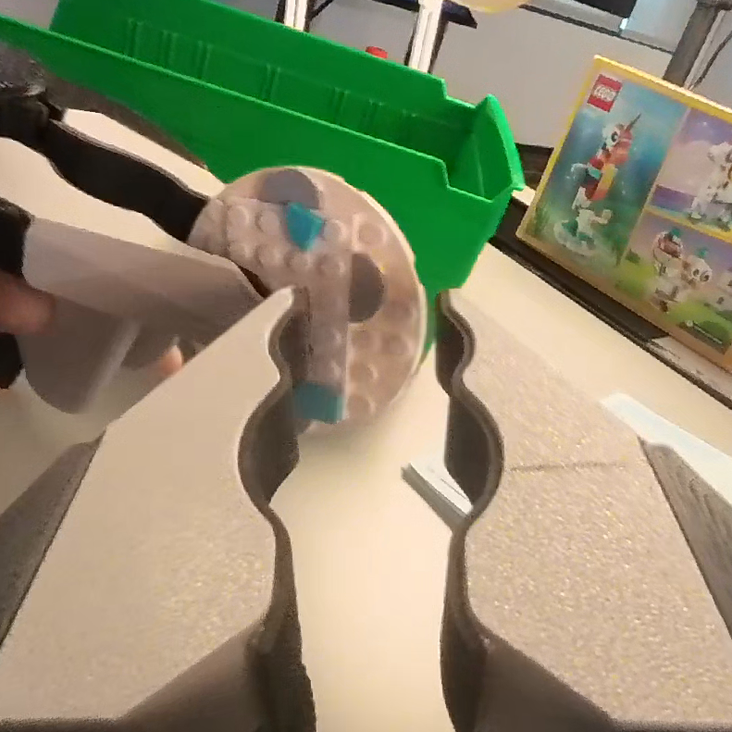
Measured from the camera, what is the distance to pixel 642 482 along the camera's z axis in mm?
88

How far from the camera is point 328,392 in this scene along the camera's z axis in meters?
0.173

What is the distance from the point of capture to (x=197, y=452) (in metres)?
0.094

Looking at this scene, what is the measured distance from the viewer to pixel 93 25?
48.1 cm

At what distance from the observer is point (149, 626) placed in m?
0.072

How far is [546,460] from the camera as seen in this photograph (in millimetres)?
92
